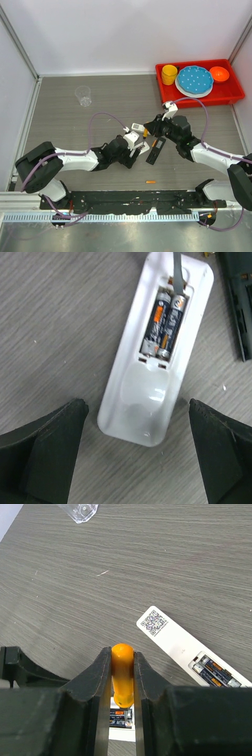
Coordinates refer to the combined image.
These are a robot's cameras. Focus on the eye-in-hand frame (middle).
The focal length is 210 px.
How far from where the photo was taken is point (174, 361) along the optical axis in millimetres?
137

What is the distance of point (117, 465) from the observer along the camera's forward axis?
15.7 cm

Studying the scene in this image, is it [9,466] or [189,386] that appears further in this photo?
[189,386]

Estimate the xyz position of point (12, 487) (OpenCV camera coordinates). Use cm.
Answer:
(-3.6, 3.5, 6.8)

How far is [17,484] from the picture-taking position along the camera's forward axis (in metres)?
0.07

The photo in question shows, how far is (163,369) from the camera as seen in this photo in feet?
0.45

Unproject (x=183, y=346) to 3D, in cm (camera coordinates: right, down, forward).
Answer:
(3.9, -2.1, 13.5)

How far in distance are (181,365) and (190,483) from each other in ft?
0.31

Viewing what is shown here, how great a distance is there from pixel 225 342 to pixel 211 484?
0.10m

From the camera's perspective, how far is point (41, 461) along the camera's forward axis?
0.283 feet

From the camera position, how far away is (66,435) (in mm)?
114

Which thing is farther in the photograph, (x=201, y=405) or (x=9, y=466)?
(x=201, y=405)

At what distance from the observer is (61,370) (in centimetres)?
15.5

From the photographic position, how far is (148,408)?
0.14 meters

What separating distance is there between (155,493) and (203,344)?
0.396ft

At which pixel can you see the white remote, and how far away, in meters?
[153, 352], 0.136 meters

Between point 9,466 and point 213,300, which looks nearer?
point 9,466

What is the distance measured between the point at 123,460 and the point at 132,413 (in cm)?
4.2
